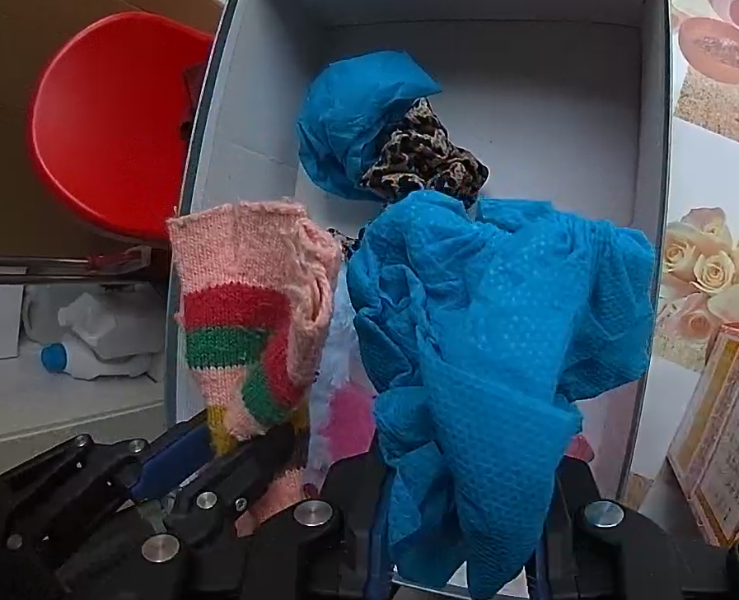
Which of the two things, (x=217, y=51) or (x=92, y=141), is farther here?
(x=92, y=141)

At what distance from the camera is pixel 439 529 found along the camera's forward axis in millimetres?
82

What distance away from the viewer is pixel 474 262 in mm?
84

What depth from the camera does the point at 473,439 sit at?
0.216 feet

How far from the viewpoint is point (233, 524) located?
149 millimetres

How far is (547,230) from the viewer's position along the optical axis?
75 millimetres

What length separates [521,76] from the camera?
0.253 metres

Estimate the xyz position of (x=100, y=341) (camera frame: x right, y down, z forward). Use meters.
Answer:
(-0.568, 0.087, 0.955)

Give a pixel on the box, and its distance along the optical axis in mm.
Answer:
(655, 185), 155 mm

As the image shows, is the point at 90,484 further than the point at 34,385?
No

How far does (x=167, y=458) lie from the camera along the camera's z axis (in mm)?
169

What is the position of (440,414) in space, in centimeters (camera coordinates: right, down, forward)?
(1.0, 1.6, 7.0)

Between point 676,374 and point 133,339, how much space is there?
1.058 m

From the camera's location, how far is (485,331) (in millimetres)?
71

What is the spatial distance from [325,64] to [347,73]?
8.4 cm

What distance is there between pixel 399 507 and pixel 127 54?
2.255 feet

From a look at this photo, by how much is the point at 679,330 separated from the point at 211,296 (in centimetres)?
21.9

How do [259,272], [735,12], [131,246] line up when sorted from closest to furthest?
[259,272], [735,12], [131,246]
